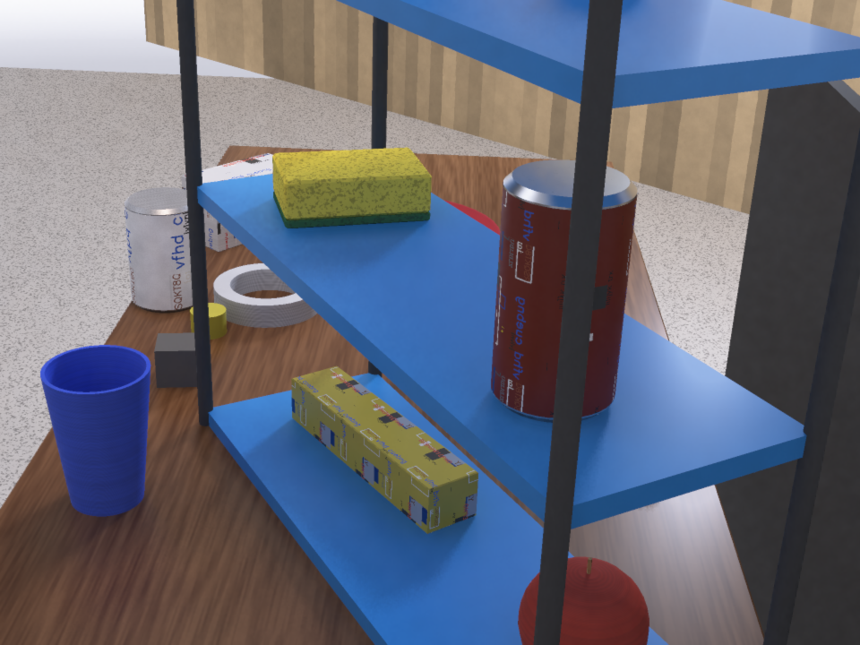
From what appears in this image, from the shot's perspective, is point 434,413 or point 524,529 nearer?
point 434,413

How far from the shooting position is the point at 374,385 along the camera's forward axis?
3.536ft

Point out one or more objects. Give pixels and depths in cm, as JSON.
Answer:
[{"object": "can", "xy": [159, 249], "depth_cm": 119.6}]

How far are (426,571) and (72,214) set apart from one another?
3.345m

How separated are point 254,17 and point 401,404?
4829 mm

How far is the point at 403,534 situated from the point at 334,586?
69mm

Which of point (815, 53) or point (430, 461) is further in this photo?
point (430, 461)

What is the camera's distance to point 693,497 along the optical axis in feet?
3.136

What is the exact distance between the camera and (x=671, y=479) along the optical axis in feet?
1.925

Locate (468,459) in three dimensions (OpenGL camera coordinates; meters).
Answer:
(0.031, -0.108, -0.972)

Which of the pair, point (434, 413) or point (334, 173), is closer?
point (434, 413)

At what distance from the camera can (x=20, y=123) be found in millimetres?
4838

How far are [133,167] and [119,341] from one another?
11.032ft

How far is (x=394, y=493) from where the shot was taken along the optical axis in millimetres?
903

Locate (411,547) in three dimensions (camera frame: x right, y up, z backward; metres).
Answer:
(-0.013, -0.158, -0.862)

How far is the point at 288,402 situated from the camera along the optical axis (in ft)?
3.428

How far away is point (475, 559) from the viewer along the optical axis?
85.2 centimetres

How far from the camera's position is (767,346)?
1640 millimetres
